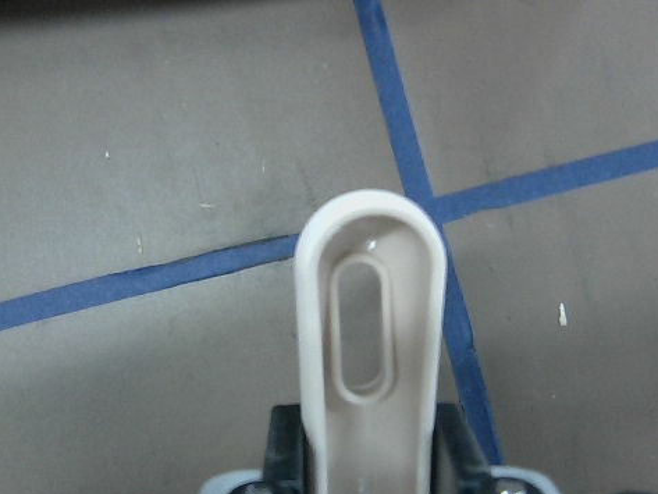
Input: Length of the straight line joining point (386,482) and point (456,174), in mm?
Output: 120 millimeters
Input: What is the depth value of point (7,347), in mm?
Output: 235 millimeters
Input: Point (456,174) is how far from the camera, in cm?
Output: 24.0 centimeters
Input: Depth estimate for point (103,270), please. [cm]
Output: 23.7 centimeters
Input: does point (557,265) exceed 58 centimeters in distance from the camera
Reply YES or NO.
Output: NO
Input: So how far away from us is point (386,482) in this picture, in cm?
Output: 16.2 centimeters
